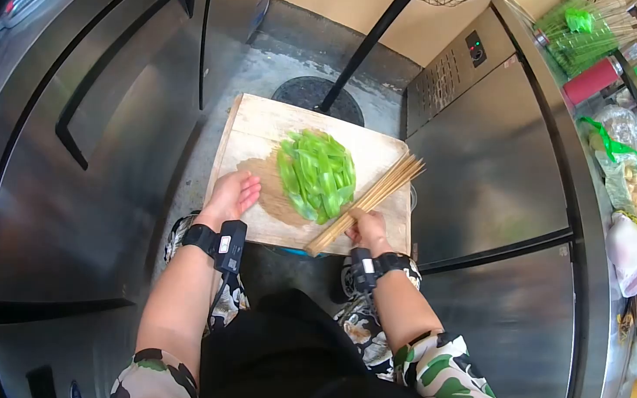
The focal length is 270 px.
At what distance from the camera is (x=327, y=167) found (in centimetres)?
57.7

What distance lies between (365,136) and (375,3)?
0.652 metres

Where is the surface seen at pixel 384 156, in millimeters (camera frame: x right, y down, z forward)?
(175, -115, 697)

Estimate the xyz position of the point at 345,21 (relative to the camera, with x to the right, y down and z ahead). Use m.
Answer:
(0.090, -0.788, 0.994)

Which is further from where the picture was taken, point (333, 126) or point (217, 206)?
point (333, 126)

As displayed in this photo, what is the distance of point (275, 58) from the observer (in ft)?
3.729

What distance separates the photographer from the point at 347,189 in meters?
0.602

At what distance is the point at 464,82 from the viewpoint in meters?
0.812

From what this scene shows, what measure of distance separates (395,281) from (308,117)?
1.443 feet

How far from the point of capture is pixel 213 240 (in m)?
0.337

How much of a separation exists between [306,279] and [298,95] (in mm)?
718

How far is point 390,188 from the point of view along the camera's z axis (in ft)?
2.046

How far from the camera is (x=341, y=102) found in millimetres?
1145

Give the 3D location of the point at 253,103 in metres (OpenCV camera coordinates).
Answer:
(-0.160, -0.225, 0.602)

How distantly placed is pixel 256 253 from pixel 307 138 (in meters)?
0.427

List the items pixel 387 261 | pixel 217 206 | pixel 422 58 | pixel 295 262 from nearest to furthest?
pixel 217 206 → pixel 387 261 → pixel 295 262 → pixel 422 58

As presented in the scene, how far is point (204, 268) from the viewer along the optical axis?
31.3 cm

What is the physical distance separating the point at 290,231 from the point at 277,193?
0.084 meters

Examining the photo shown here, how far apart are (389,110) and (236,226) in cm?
122.9

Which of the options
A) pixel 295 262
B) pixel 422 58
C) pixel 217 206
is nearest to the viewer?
pixel 217 206

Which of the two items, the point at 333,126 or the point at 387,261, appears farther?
the point at 333,126

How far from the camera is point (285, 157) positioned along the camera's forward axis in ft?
1.927

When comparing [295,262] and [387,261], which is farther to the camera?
[295,262]
